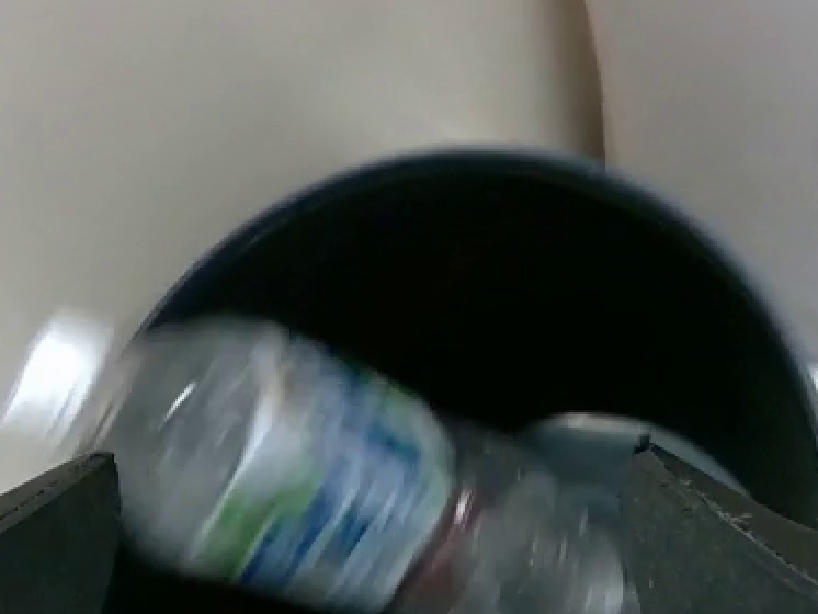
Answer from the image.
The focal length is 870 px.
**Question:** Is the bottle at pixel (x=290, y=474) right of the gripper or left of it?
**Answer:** left

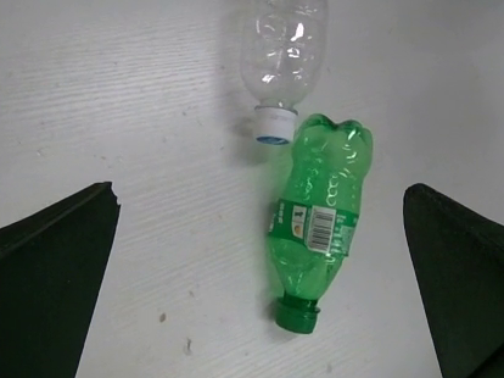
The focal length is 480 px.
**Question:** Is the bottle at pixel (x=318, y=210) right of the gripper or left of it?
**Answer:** right

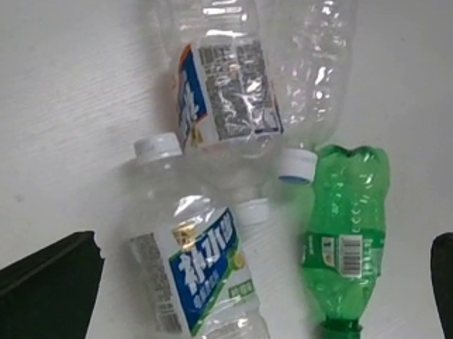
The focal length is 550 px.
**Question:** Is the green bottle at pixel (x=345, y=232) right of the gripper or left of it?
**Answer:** right

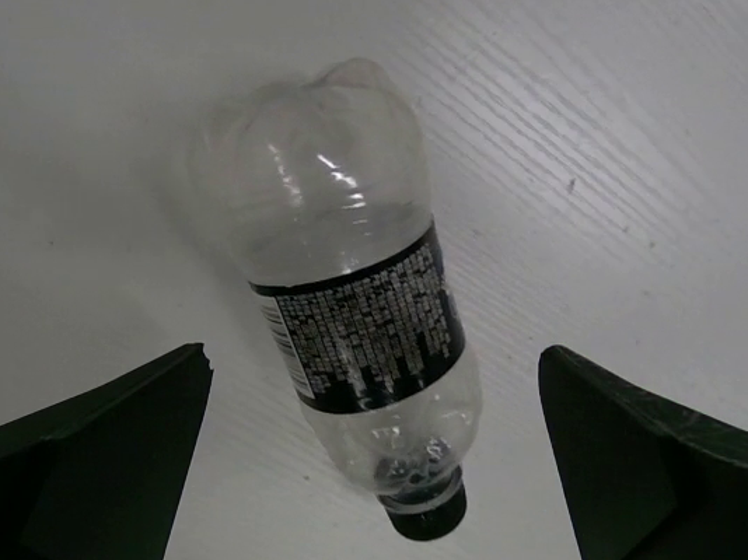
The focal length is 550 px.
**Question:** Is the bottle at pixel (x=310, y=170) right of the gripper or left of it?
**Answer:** left

